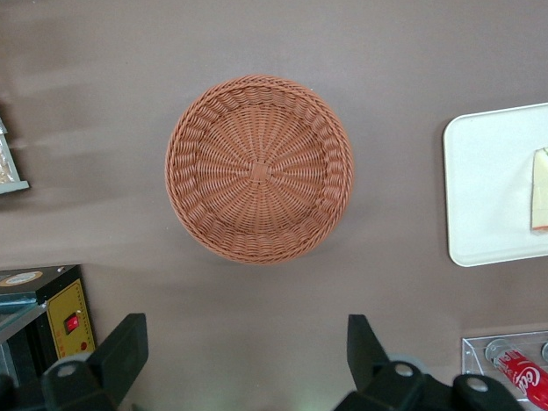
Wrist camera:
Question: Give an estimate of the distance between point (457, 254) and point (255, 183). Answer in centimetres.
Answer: 38

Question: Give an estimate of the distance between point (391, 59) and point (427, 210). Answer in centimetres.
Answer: 26

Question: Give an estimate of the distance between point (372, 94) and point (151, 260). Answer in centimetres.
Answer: 48

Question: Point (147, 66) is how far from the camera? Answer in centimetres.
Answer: 56

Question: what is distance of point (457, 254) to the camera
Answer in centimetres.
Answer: 61

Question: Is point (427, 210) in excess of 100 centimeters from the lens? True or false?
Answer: false

